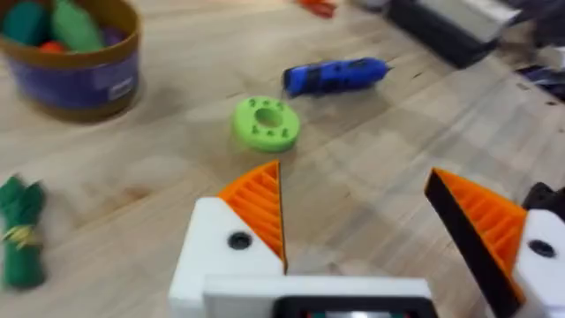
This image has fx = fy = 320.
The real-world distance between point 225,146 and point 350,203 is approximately 17.0 cm.
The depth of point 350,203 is 39.8 cm.
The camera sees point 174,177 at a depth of 35.4 cm.
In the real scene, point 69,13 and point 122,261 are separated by 25.8 cm, point to point.
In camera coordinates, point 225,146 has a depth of 40.0 cm.
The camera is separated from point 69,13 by 33.3 cm.
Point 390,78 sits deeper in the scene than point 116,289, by 34.8 cm.
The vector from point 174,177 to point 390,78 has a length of 46.0 cm.
